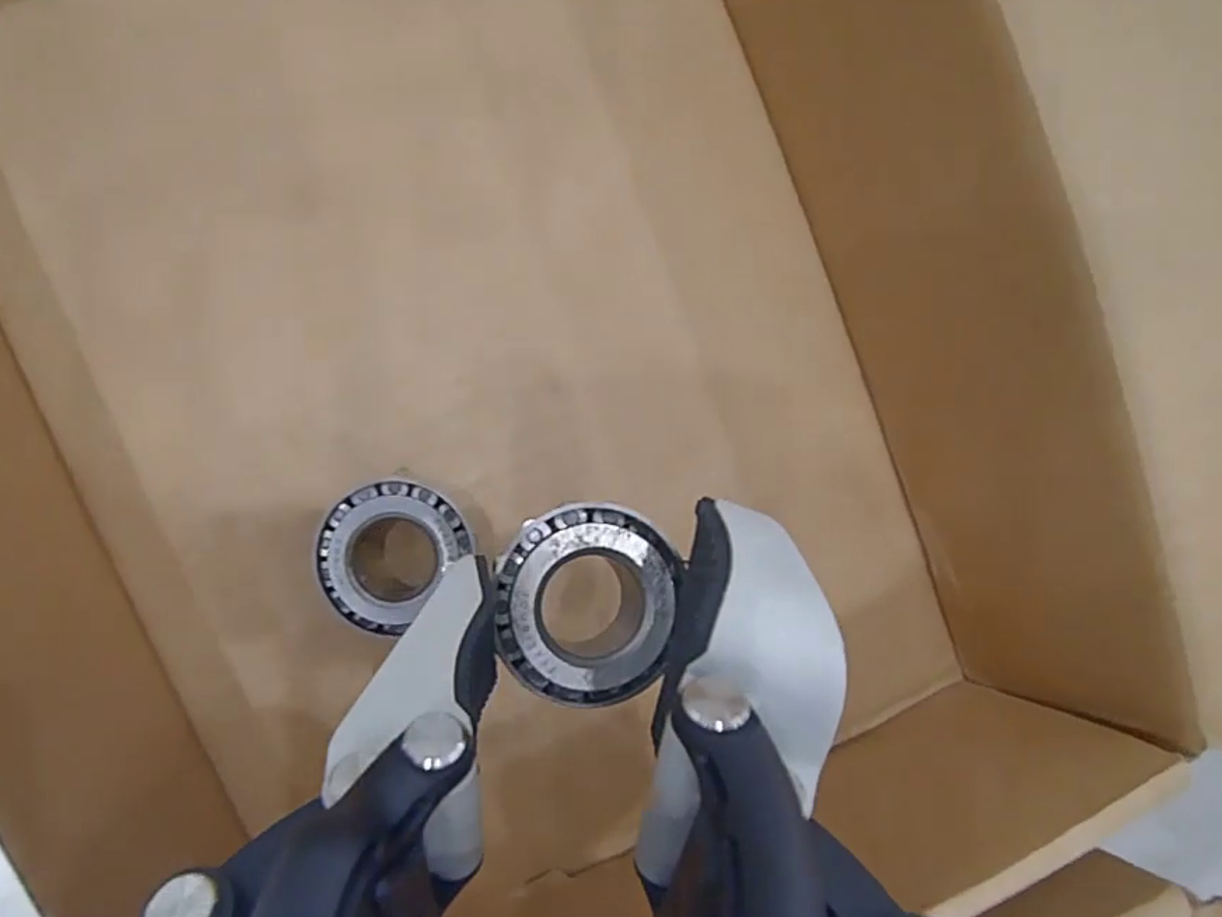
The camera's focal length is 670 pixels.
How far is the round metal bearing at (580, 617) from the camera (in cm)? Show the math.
Real span ≈ 3.7 cm
Endpoints: (568, 703), (598, 503)
Span in the image = √((598 − 568)² + (703 − 503)²) = 202 px
Depth = focal length × real span ÷ span in the image = 670 × 3.7 ÷ 202 = 12.3 cm
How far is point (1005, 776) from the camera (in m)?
0.15
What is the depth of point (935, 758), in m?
0.17
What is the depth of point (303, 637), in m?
0.17
